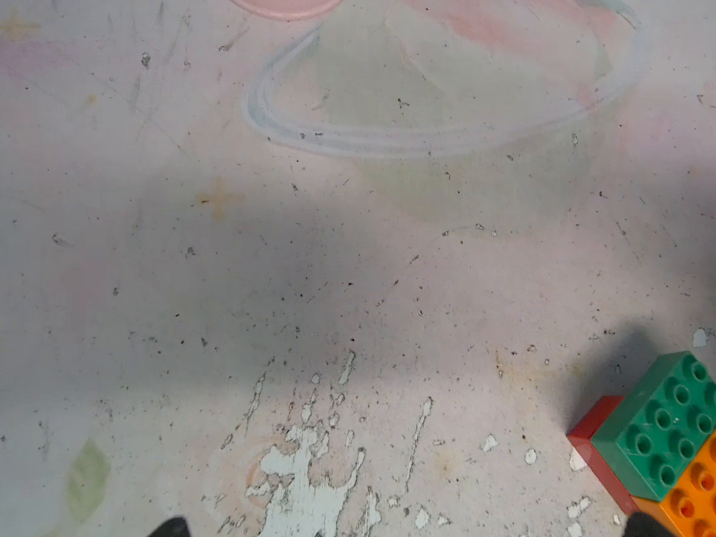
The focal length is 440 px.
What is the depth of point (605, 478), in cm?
22.6
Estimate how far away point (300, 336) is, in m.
0.223
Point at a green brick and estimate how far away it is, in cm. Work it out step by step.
Pixel: (662, 422)
Edge pixels: (618, 478), (707, 372)
Apparent size = √((707 - 618)² + (478 - 372)²) = 138 px
Actual size ≈ 6.5 cm
Distance = focal length × actual size / apparent size = 440 × 6.5 / 138 = 20.7 cm
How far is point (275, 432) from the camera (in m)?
0.211
